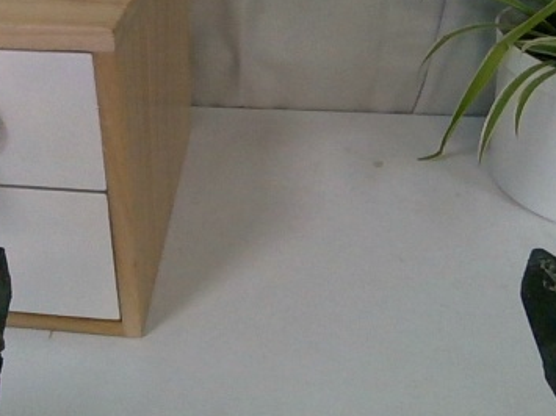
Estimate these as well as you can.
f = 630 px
Question: How far away from the viewer does the drawer at (x=39, y=108) sit (centimeters)?
Answer: 30.5

Question: How far sideways must you move the gripper to be aligned with the drawer at (x=39, y=108) (centimeters)?
Answer: 8.8 to the left

